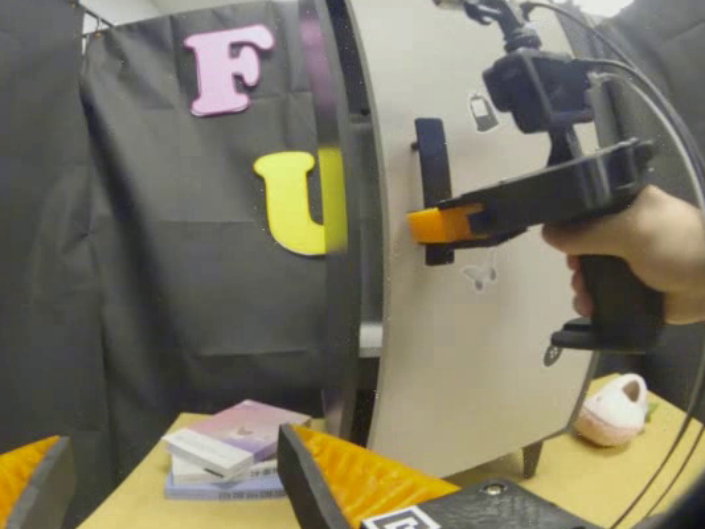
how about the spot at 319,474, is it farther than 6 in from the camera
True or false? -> false
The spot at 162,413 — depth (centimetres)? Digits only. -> 110.8
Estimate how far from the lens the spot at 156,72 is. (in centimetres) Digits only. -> 111.0
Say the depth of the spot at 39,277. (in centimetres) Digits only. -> 82.4
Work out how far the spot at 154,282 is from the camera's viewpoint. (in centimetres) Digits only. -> 106.2
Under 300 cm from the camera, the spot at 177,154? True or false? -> true
